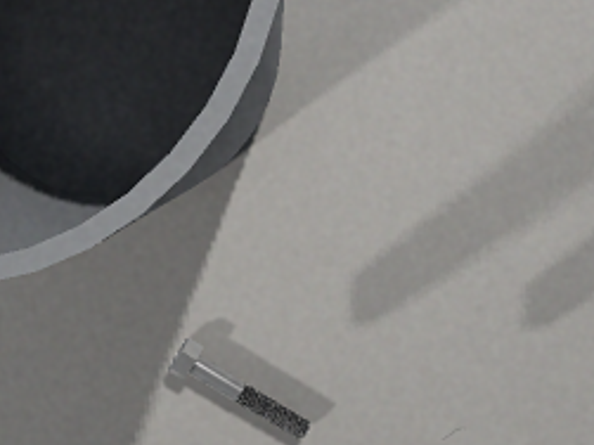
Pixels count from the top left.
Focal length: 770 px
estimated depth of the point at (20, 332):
7.9 inches
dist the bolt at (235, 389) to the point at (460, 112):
3.6 inches
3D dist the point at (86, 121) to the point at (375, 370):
3.9 inches
